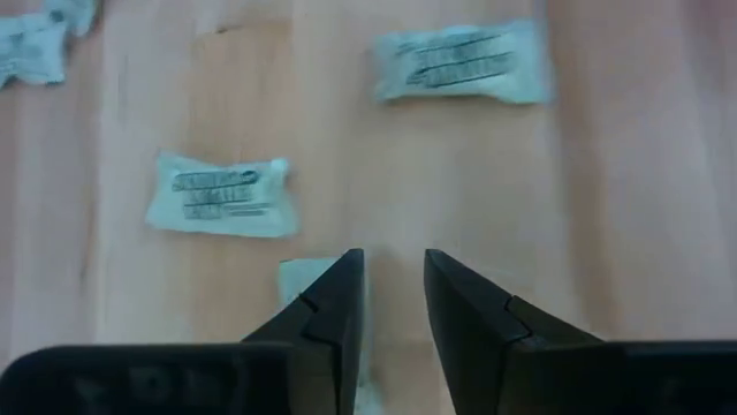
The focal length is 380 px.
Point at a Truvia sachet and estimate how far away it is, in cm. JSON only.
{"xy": [464, 59], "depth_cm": 12.2}
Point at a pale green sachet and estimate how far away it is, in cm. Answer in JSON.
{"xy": [228, 201], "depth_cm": 13.3}
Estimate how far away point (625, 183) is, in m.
0.11
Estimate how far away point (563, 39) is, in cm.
12.3
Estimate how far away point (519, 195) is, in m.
0.12
